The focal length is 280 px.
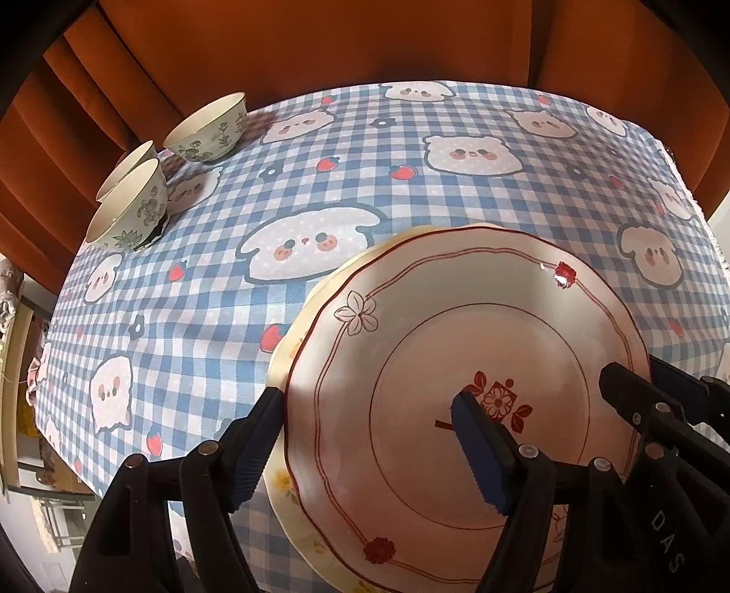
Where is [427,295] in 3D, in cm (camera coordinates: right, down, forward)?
(2.9, -1.2, 13.3)

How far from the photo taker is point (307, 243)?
0.694ft

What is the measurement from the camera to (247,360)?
0.179m

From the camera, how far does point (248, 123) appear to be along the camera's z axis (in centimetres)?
34.3

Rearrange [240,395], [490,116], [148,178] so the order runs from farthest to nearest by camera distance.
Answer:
[490,116] > [148,178] > [240,395]

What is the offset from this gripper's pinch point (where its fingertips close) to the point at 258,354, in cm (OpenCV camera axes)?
(-7.3, -1.1, 4.9)

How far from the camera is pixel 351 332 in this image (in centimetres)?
12.5

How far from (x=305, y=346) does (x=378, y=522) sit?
0.083 metres

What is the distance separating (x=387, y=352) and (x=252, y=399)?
0.325 feet

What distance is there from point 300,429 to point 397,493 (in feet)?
0.173

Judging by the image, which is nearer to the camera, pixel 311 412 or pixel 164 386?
pixel 311 412

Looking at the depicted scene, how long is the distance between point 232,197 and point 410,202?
7.40 inches

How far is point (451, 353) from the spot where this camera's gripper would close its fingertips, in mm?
45

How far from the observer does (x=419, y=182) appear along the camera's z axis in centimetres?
22.3

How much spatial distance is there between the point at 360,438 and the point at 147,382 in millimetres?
199

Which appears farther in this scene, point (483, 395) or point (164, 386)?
point (164, 386)

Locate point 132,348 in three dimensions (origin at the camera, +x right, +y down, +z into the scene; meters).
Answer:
(-0.227, 0.028, 0.200)

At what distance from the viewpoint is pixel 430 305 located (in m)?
0.135

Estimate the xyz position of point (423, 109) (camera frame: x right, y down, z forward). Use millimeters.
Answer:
(73, -272, 284)

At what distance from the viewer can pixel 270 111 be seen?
34.7cm

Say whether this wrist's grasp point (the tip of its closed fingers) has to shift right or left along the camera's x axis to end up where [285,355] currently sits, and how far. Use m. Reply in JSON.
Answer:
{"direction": "left", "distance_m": 0.038}

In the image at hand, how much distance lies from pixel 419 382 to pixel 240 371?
0.397 ft

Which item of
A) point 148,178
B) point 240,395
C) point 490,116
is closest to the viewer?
point 240,395

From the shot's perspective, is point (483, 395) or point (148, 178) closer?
point (483, 395)

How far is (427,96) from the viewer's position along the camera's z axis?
11.88 inches

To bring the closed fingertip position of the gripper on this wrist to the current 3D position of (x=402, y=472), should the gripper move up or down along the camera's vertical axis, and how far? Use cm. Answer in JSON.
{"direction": "down", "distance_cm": 3.4}

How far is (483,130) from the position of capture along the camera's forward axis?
25.3cm
